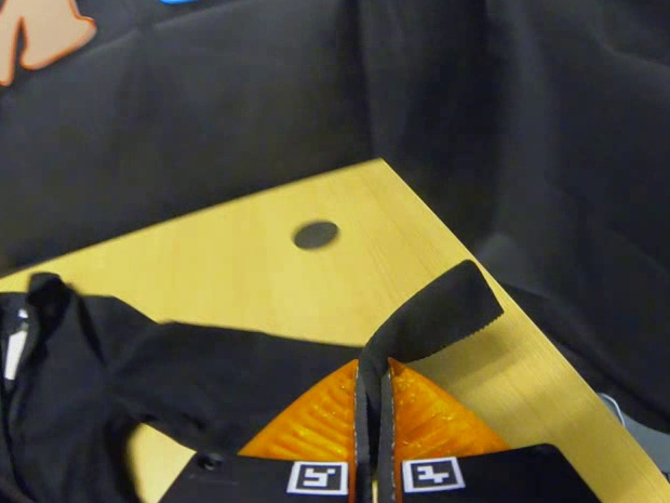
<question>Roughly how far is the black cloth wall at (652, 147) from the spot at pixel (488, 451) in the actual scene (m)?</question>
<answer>0.532 metres</answer>
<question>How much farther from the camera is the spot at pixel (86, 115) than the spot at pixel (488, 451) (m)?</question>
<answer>0.313 metres</answer>
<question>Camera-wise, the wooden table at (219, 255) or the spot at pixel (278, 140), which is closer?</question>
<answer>the wooden table at (219, 255)</answer>
